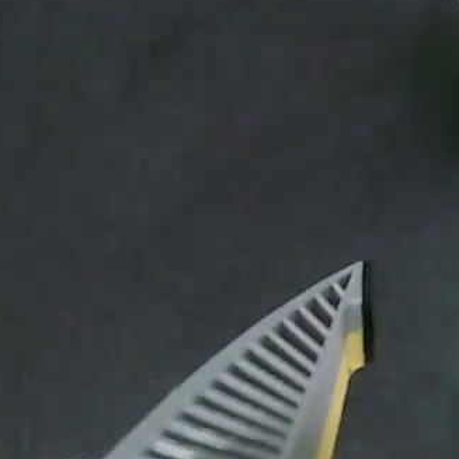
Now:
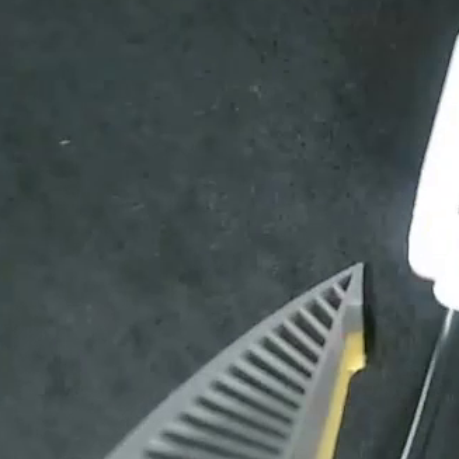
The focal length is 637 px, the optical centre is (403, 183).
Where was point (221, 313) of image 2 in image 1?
[396, 457]
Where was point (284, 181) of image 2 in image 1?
[440, 330]
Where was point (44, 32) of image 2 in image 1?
[245, 231]
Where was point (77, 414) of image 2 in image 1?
out of view
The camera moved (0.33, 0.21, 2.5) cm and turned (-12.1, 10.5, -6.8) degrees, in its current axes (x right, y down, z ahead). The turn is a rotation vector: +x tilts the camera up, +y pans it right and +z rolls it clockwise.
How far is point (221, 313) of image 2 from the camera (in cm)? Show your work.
Same point in image 1: (396, 457)
Lens distortion: small
Without the rotation = (396, 457) rotated by (12.1, -10.5, 6.8) degrees = (258, 304)
Disparity in x = 258 - 221 = 37 px
Pixels from centre = 258 - 403 = -145 px
Depth = (focal length * move right - pixels from centre * move ahead) / disparity = (637 * 0.33 - (-145) * 2.5) / 37 = (210.21 - (-362.5)) / 37 = 572.71 / 37 = 15.5 cm
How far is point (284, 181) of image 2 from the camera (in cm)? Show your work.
Same point in image 1: (440, 330)
Lens distortion: small
Without the rotation = (440, 330) rotated by (12.1, -10.5, 6.8) degrees = (314, 190)
Disparity in x = 314 - 284 = 30 px
Pixels from centre = 314 - 403 = -89 px
Depth = (focal length * move right - pixels from centre * move ahead) / disparity = (637 * 0.33 - (-89) * 2.5) / 30 = (210.21 - (-222.5)) / 30 = 432.71 / 30 = 14.4 cm
